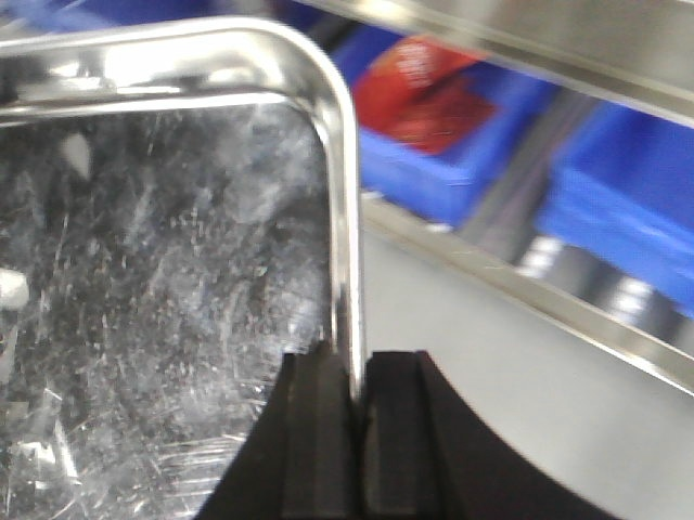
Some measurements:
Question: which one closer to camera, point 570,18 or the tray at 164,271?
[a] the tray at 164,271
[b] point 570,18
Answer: [a] the tray at 164,271

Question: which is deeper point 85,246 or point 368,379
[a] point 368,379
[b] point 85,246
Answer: [b] point 85,246

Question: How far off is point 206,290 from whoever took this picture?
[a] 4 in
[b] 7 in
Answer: [b] 7 in

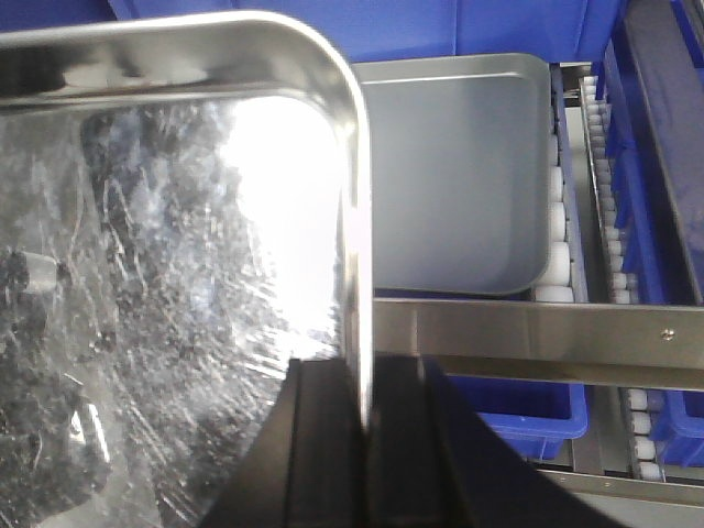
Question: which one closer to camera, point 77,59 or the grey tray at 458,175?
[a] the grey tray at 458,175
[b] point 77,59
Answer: [b] point 77,59

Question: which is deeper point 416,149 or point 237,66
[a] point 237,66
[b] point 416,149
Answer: [b] point 416,149

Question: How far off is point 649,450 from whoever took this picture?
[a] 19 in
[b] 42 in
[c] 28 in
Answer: [c] 28 in

